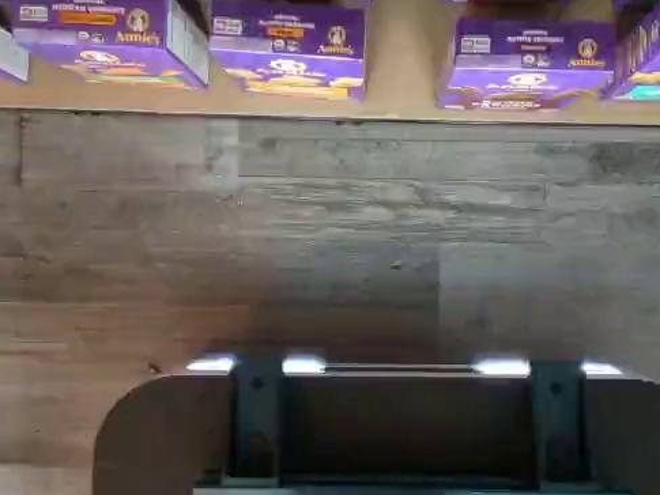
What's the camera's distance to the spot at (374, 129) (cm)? ~100.4 cm
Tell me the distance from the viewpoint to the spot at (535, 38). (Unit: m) ~0.720 m
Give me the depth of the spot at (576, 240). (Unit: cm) ~99.0 cm
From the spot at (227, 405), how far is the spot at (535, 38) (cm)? ~41.0 cm
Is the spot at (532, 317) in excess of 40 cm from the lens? Yes
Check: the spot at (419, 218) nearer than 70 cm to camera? No
